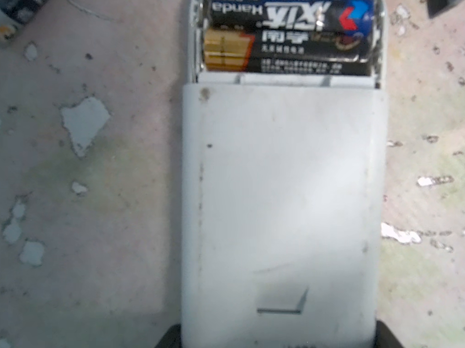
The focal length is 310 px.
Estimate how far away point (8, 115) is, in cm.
9.4
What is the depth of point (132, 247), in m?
0.10
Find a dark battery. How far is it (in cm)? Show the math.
Location: (245, 10)
Edge pixels: (209, 7), (373, 17)
Apparent size = √((373 − 209)² + (17 − 7)²) = 164 px
Real size ≈ 4.4 cm
Distance = focal length × real size / apparent size = 310 × 4.4 / 164 = 8.3 cm
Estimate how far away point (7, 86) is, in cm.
9.3
